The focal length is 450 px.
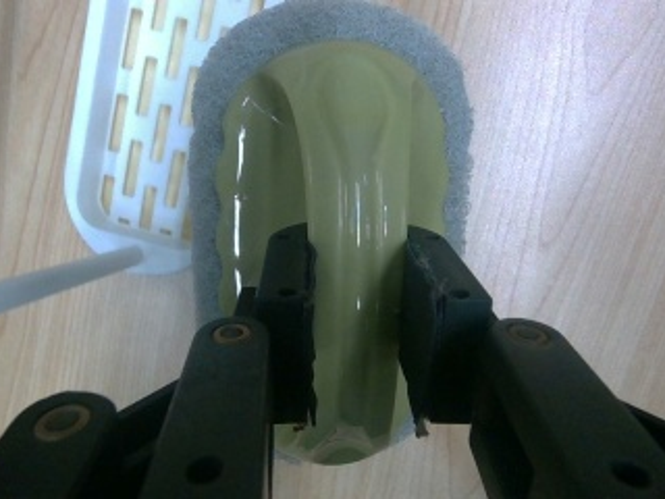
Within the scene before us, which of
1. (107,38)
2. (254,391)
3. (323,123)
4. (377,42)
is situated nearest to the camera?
(254,391)

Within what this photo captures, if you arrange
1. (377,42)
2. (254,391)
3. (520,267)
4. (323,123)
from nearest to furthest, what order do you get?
(254,391)
(323,123)
(377,42)
(520,267)

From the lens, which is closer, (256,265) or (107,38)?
(256,265)

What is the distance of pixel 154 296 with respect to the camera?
0.636 feet

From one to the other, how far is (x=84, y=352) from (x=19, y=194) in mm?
76

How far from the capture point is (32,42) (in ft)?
0.59

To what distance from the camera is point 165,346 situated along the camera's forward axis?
0.647 ft

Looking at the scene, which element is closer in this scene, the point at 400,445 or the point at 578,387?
the point at 578,387

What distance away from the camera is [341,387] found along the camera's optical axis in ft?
0.32

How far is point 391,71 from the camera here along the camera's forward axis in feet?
0.33

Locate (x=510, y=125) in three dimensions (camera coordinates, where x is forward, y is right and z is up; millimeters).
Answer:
(172, 67, 46)

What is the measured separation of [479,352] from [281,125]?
6.8 cm

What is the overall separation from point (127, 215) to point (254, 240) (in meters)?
0.08

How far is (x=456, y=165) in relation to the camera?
0.14 meters

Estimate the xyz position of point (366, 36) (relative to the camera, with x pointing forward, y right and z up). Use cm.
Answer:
(11.7, 0.9, 5.5)

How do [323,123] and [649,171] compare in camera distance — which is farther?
[649,171]

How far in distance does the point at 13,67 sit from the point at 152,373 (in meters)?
0.14

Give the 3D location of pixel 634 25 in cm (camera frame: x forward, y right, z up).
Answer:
(16.4, 10.7, 7.9)

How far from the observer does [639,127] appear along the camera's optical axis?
6.67 inches

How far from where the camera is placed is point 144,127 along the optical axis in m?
0.17

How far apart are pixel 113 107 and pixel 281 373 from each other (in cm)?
14.0

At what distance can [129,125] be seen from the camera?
0.557ft

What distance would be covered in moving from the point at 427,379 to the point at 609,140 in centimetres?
13.9
